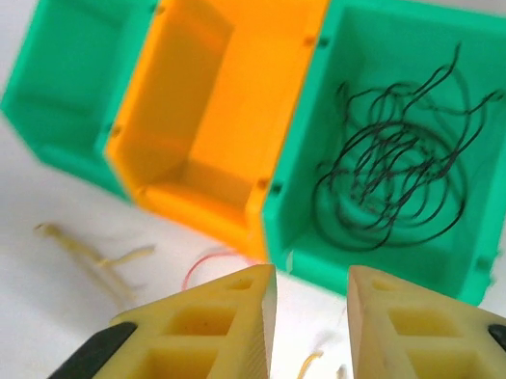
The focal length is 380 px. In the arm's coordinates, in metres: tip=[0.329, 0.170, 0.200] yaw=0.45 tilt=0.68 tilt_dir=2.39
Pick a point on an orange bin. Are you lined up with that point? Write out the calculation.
Orange bin: at (221, 99)
Where the gripper would land if lowered vertically: (382, 235)
Offset right in the image: about -0.133 m
Offset up in the image: about 0.109 m
Image right, in the arm's axes = (cos(yaw), sin(yaw)) = (cos(0.45), sin(0.45)) = (0.900, 0.435)
Image up, in the arm's axes = (-sin(yaw), cos(yaw)) = (-0.435, 0.900)
Move = offset right * image right + offset up * image up = -0.133 * (0.900, 0.435) + 0.109 * (-0.435, 0.900) = (-0.167, 0.040) m
New position = tip + move = (0.329, 0.170) + (-0.167, 0.040) = (0.162, 0.210) m
Distance to move = sqrt((-0.167)^2 + 0.040^2) = 0.172 m
Lined up (within 0.02 m)? 0.172 >= 0.02, so no
